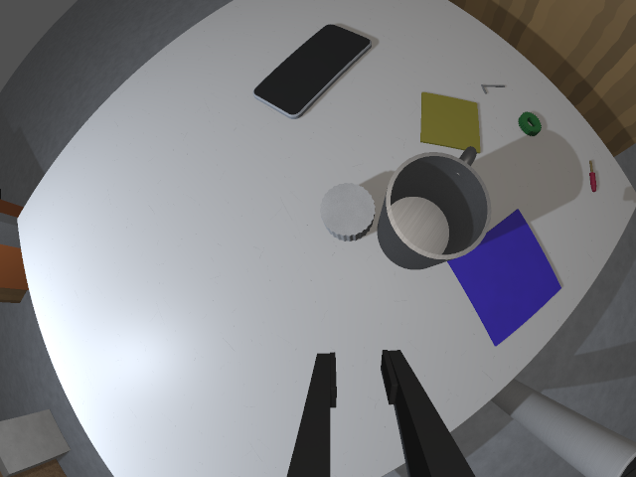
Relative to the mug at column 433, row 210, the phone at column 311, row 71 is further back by 43 mm.
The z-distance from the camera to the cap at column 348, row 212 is 250 mm.
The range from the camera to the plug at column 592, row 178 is 239 mm.
